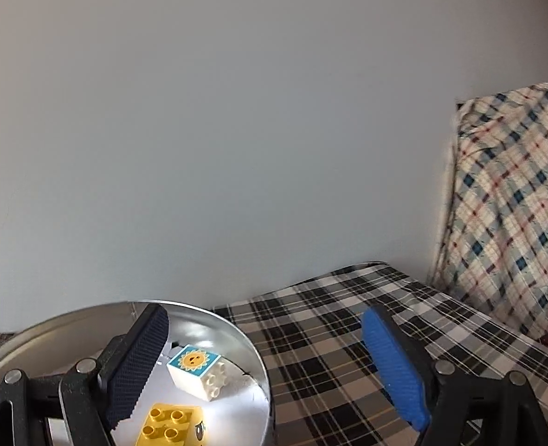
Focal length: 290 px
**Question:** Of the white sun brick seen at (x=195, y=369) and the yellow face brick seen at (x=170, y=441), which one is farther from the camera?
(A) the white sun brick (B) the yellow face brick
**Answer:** A

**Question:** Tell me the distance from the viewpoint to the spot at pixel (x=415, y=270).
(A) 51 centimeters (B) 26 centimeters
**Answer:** A

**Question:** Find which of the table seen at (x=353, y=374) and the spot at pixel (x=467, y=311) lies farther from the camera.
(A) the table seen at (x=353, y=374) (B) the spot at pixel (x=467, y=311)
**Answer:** B

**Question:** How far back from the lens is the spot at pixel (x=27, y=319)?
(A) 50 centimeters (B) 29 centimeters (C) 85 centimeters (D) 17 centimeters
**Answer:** B

